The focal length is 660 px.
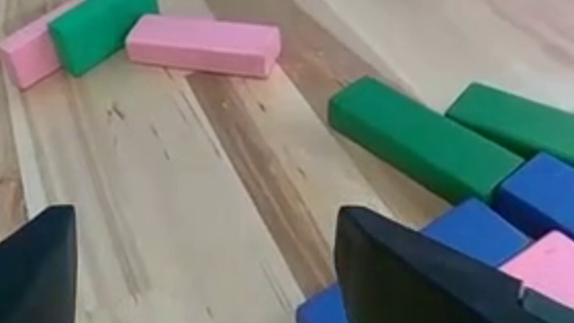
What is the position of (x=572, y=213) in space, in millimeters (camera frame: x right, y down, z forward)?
(89, 16, 235)

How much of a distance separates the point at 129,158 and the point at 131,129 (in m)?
0.019

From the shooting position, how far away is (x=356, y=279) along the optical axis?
103mm

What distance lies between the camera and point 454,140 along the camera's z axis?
0.263m

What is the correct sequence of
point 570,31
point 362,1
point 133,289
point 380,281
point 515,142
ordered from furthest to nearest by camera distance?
point 362,1, point 570,31, point 515,142, point 133,289, point 380,281

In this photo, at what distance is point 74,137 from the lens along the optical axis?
29.8 centimetres

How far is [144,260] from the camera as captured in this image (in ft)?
0.811

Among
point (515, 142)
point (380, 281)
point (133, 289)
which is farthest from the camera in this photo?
point (515, 142)

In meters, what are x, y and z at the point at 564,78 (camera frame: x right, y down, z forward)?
(0.115, -0.036, 0.305)

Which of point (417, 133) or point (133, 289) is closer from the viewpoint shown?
point (133, 289)

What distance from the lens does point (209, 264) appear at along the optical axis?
0.803 ft

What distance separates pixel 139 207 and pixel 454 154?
0.397 feet

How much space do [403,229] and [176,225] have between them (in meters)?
0.167

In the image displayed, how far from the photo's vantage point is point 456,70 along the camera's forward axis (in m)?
0.313

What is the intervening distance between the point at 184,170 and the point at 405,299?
7.82 inches

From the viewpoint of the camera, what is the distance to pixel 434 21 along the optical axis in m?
0.341

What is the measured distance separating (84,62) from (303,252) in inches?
6.23

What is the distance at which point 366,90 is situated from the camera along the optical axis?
0.285 meters

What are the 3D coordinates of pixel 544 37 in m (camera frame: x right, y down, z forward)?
(0.114, -0.057, 0.326)

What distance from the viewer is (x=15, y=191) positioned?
0.275 m

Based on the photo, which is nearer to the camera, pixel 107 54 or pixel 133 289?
pixel 133 289

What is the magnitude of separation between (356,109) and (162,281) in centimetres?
10.5

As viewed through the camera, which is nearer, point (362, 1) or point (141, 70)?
point (141, 70)
